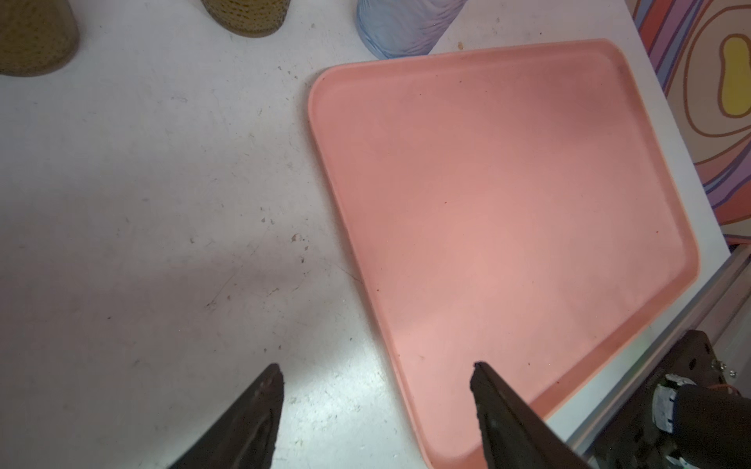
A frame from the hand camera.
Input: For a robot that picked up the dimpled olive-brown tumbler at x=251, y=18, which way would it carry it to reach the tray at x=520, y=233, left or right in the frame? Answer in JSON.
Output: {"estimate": "right"}
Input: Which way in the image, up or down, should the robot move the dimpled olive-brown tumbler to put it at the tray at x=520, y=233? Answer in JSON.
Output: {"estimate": "down"}
